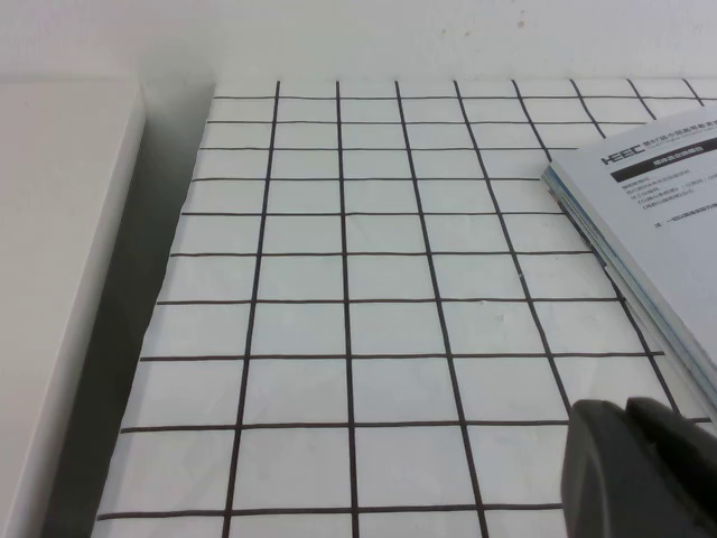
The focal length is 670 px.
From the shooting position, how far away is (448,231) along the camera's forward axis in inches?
16.52

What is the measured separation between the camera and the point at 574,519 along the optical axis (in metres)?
0.107

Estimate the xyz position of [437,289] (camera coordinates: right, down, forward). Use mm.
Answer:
(46, 7, 377)

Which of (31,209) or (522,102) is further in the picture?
(522,102)

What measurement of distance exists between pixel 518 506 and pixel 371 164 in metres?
0.272

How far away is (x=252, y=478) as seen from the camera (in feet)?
0.928

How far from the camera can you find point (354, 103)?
54.8 cm

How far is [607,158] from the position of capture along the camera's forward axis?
0.457 meters

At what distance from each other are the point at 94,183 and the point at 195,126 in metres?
0.168

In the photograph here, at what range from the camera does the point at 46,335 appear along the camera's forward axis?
340 millimetres

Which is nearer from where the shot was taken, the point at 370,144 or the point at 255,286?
the point at 255,286

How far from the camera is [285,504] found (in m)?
0.274

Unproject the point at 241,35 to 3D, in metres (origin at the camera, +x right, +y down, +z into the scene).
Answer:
(-0.090, -0.193, 0.541)

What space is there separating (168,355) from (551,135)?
1.107 ft

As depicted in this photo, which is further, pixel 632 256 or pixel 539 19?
pixel 539 19

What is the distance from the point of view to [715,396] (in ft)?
1.038

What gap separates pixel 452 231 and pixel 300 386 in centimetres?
15.4

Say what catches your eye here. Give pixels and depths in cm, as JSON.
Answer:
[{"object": "book", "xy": [661, 213], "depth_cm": 41.2}]
